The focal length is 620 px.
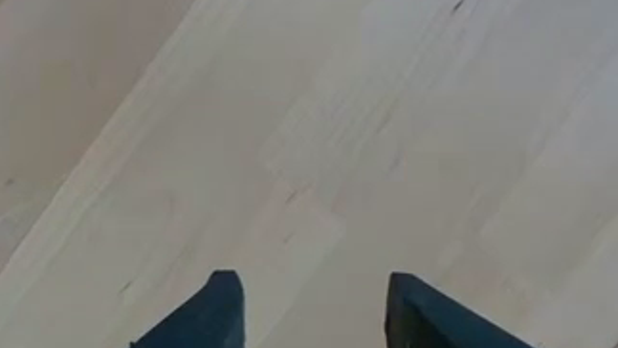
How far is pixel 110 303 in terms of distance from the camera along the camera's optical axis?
0.696 ft

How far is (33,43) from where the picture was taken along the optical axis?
0.617 feet

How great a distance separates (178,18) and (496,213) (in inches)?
5.64

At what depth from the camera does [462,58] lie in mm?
233

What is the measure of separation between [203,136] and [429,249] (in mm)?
100

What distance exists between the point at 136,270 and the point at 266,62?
0.085 meters

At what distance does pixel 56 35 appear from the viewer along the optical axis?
7.46 inches

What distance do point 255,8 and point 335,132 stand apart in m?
0.052

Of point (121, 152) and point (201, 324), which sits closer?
point (201, 324)

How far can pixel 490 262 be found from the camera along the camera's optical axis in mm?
255

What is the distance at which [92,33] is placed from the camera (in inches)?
7.58

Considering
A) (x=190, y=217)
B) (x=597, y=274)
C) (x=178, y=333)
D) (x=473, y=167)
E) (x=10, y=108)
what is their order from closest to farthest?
(x=178, y=333)
(x=10, y=108)
(x=190, y=217)
(x=473, y=167)
(x=597, y=274)

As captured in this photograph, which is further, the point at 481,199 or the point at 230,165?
the point at 481,199

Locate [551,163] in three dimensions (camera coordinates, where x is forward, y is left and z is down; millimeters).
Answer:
(254, -96, -4)

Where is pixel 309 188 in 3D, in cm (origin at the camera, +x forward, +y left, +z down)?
(22.5, 0.1, 0.5)

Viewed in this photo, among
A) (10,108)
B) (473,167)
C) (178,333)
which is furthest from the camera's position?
(473,167)

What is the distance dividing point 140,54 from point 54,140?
4.0 centimetres

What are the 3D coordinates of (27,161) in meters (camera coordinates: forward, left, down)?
(0.194, 0.092, -0.004)

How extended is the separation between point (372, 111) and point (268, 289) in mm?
75

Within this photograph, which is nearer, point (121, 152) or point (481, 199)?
point (121, 152)

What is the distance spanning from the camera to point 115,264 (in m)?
0.210

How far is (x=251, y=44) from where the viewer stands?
20.9 centimetres

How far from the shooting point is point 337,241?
23.3cm
